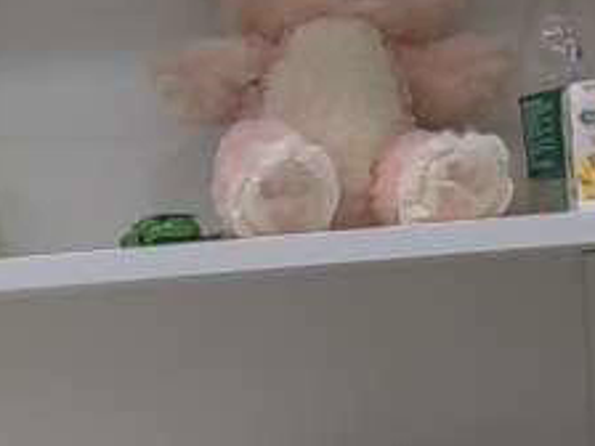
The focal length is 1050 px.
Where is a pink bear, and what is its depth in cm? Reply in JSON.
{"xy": [346, 80], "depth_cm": 69.4}
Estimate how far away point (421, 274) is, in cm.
81.7
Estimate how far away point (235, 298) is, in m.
0.686
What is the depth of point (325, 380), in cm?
82.4
